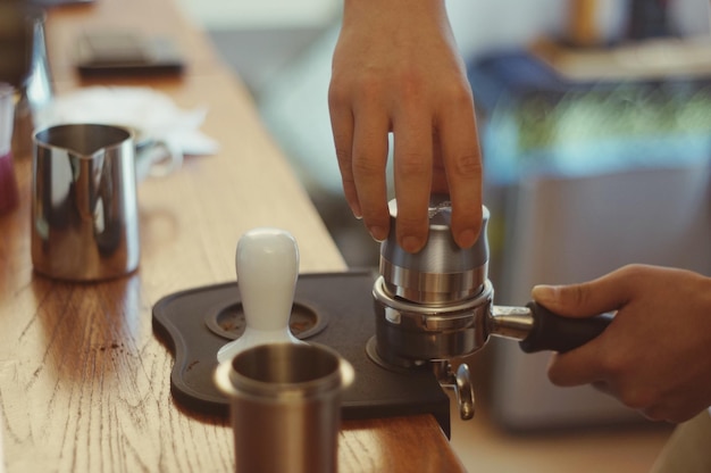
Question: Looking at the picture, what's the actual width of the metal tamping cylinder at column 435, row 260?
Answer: 0.060 meters

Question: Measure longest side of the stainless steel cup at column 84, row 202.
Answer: 0.103 meters

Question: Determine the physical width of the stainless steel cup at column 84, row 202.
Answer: 0.069 meters

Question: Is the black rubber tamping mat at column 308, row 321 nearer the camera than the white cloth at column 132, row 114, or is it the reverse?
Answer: the black rubber tamping mat

